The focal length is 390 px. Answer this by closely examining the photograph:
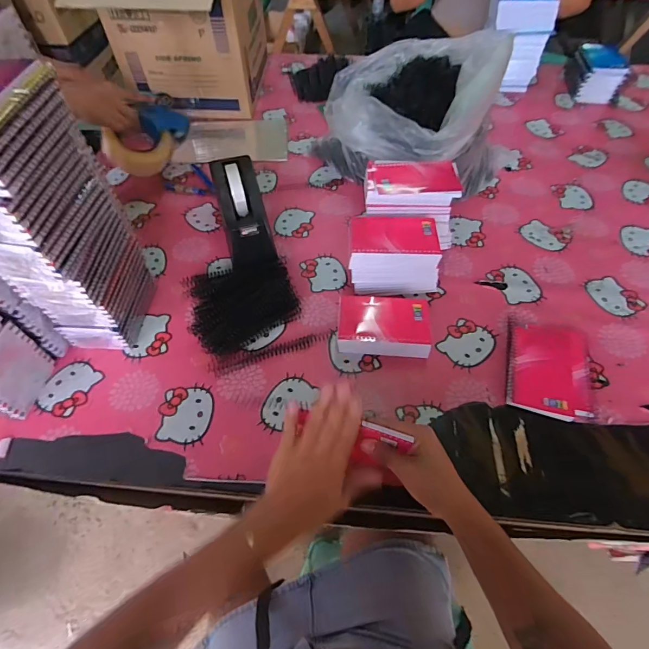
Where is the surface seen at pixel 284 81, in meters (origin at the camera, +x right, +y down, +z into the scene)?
(-0.111, -0.677, 1.094)

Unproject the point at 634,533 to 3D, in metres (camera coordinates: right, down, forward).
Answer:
(0.361, 0.243, 0.457)

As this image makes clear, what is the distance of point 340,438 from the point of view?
0.420m

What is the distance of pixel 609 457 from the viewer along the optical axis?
508mm

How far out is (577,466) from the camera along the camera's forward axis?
50.2 centimetres

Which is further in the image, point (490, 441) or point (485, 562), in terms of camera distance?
point (490, 441)

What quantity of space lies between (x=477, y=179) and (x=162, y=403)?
0.720m

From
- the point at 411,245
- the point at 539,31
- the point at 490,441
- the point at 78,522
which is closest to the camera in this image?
the point at 490,441

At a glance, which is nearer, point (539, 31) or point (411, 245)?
point (411, 245)

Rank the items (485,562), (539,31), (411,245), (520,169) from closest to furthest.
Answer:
(485,562) < (411,245) < (520,169) < (539,31)

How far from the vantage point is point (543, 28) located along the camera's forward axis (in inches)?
36.51

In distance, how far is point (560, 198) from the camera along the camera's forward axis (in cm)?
79.6

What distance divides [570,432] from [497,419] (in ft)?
0.316

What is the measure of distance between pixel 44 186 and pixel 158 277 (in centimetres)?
28.8

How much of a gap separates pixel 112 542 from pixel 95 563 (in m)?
0.069

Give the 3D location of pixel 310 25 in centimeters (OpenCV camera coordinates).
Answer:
(-8.3, -172.7, 226.7)

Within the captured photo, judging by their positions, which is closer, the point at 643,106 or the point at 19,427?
the point at 19,427

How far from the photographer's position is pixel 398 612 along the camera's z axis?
0.561 metres

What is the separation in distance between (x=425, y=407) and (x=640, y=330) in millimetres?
374

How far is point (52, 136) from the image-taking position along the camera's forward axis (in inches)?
15.77

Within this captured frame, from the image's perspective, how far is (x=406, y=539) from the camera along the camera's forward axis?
2.028 ft

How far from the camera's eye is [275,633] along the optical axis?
512 mm

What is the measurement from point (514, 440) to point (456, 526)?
0.167 metres
